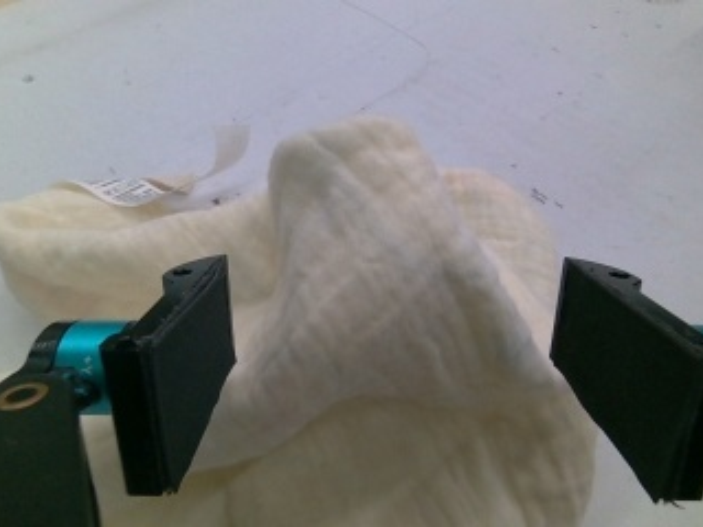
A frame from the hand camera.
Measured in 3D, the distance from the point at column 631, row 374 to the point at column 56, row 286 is 0.16 metres.
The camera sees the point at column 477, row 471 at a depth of 0.12 metres.
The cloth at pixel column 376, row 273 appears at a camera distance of 0.09 metres.
